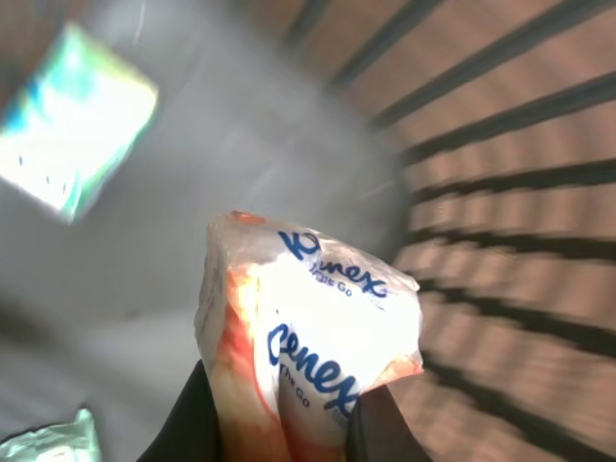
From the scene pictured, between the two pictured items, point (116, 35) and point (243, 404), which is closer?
point (243, 404)

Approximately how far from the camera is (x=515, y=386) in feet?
0.525

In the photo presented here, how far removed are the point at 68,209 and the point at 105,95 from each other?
6.5cm

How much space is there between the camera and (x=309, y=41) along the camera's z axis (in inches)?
8.70

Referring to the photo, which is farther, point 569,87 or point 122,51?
point 122,51

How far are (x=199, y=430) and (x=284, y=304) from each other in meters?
0.022

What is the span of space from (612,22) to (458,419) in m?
0.148

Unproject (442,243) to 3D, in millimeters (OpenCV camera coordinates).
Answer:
(75, 7, 242)

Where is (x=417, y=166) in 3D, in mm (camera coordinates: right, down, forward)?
(66, -39, 259)

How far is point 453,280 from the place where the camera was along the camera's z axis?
219 mm

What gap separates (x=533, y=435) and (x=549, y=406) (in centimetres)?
1.1

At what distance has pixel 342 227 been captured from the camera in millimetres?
286

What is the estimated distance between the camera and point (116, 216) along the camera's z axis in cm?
24.1

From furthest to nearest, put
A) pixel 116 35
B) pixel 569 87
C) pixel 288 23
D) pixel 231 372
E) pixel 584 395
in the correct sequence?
pixel 116 35, pixel 288 23, pixel 569 87, pixel 584 395, pixel 231 372

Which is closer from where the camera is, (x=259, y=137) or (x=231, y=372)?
(x=231, y=372)

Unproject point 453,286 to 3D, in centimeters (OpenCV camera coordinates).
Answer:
(7.3, 2.8, 21.6)

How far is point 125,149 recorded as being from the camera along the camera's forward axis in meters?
0.220

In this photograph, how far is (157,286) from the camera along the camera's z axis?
0.249m

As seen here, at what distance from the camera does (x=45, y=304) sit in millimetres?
229

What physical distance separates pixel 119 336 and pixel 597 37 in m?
0.262

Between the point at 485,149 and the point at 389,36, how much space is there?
73 mm

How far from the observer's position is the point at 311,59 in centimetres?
23.3

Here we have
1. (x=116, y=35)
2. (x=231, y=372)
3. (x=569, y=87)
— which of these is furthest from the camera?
(x=116, y=35)
